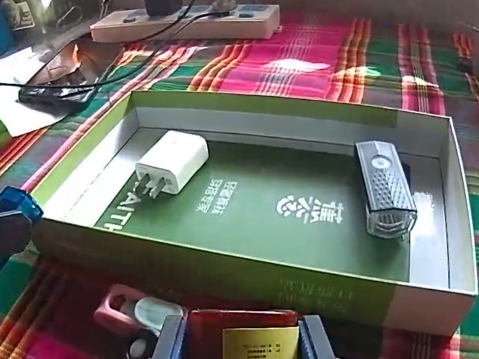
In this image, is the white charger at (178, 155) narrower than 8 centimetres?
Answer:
yep
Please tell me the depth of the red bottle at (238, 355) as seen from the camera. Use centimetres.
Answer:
9.6 centimetres
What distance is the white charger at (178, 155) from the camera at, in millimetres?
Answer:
264 millimetres
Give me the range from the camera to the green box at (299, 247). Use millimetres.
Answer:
227 millimetres
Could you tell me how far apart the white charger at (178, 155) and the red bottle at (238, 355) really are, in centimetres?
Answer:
18.8 centimetres
